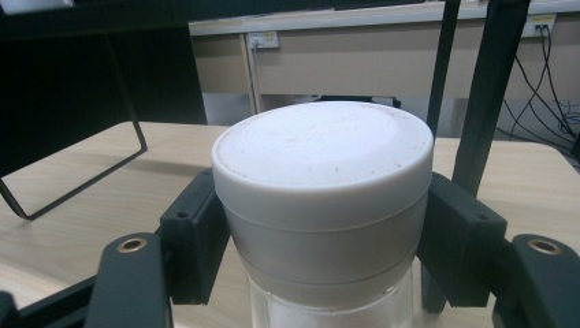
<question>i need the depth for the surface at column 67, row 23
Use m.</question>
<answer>0.19 metres</answer>
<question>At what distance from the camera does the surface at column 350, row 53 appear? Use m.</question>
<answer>1.48 metres</answer>
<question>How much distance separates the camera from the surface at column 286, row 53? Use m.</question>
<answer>1.62 metres</answer>
